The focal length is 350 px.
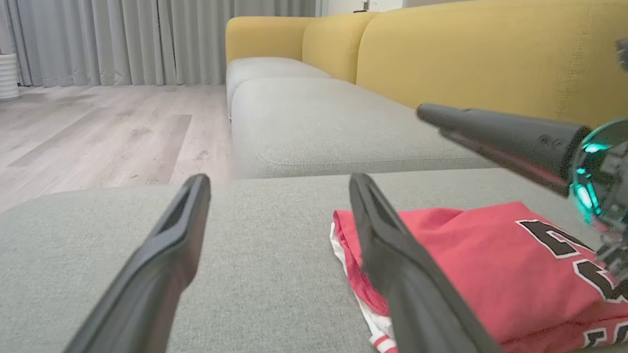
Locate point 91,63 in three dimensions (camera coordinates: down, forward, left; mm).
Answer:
(-1125, 3202, 2206)

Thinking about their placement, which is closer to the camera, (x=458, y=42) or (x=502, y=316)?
(x=502, y=316)

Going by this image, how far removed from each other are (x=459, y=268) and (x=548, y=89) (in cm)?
64.8

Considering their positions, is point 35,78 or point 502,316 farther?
point 35,78

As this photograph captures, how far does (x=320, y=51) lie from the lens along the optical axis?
7.490ft

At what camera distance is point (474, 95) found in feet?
3.044

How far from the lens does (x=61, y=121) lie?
2.032 m

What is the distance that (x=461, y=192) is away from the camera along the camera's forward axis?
46.9 cm

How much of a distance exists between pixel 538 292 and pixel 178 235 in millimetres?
255

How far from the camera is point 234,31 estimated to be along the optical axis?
268.8 cm

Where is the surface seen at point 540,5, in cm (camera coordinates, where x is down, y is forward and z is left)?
(-37.3, 77.5, -49.0)

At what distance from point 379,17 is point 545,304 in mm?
1520

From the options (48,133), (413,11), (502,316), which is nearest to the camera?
(502,316)

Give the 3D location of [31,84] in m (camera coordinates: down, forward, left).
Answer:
(-0.913, 3.117, 2.789)

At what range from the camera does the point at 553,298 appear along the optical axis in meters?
0.243

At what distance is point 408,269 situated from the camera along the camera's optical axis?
0.232 ft

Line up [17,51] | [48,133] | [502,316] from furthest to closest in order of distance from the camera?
[17,51], [48,133], [502,316]

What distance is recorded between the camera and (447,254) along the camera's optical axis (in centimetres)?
27.5

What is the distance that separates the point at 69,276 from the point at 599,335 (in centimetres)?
40.1

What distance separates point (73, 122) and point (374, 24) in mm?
1883

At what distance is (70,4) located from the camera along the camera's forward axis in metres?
2.973

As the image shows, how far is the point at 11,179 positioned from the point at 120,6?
2.555 metres

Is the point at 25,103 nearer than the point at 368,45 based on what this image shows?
No
